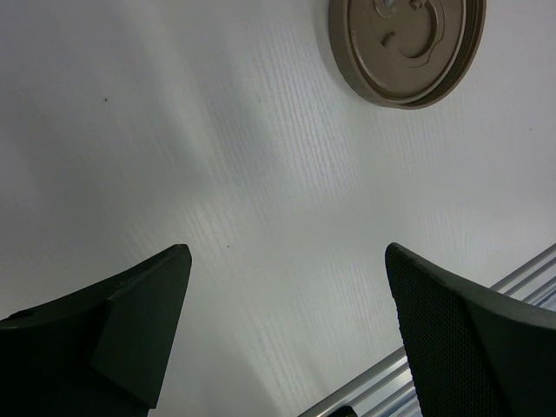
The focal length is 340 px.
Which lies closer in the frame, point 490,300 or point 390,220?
point 490,300

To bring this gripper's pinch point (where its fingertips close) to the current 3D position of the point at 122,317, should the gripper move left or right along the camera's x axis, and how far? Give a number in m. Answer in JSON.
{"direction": "left", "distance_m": 0.044}

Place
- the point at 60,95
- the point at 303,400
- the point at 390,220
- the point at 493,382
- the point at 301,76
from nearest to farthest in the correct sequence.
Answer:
the point at 493,382 → the point at 60,95 → the point at 301,76 → the point at 390,220 → the point at 303,400

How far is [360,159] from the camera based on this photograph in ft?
0.82

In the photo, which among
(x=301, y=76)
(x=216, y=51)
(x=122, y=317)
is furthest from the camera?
(x=301, y=76)

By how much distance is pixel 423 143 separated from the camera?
0.27m

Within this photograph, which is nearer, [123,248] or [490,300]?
[490,300]

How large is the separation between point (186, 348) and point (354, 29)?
9.48 inches

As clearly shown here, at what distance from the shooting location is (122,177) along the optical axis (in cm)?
19.0

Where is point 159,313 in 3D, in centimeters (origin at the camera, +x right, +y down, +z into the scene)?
(-4.2, 3.6, 11.5)

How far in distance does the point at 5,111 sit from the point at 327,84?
0.18 metres

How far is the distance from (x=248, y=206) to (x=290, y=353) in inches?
5.33

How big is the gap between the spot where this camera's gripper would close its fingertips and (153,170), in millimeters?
98

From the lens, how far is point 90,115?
17.5 centimetres

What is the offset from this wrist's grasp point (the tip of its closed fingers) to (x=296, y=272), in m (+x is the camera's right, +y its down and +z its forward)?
(0.010, 0.029, 0.108)

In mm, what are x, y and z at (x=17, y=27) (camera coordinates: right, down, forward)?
(-121, -83, 154)

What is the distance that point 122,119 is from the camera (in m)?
0.18

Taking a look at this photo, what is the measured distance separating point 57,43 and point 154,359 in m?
0.15

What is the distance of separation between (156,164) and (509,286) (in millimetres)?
394

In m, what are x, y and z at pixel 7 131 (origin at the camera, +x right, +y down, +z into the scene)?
(-0.134, -0.038, 0.164)

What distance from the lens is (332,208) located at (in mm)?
253

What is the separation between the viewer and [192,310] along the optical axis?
232 millimetres

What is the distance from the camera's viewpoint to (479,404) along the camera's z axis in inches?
3.02

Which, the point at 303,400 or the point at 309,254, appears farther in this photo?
the point at 303,400

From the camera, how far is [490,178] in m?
0.31

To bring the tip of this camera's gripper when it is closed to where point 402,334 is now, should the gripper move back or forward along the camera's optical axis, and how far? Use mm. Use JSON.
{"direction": "back", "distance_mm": 21}

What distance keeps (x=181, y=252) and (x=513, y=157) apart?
0.32 m
